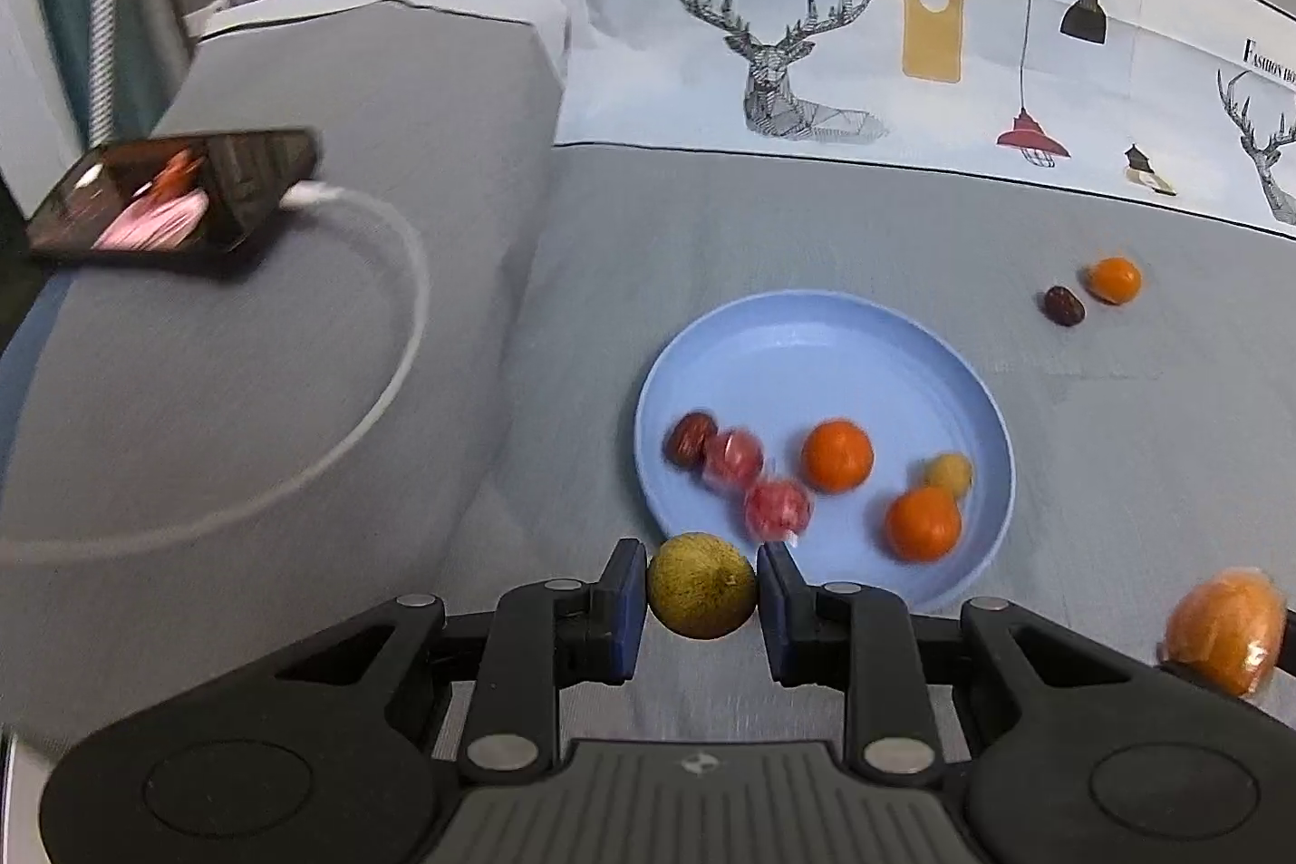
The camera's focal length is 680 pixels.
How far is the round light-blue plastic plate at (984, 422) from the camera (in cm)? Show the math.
Actual size: about 20.5 cm
Edge pixels: (645, 378), (1014, 496)
Size in the image = sqrt((1014 - 645)^2 + (496 - 378)^2) = 387 px
Distance = focal length * actual size / size in the image = 680 * 20.5 / 387 = 36.0 cm
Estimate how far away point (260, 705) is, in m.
0.059
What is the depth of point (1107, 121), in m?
0.578
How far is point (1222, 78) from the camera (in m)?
0.544
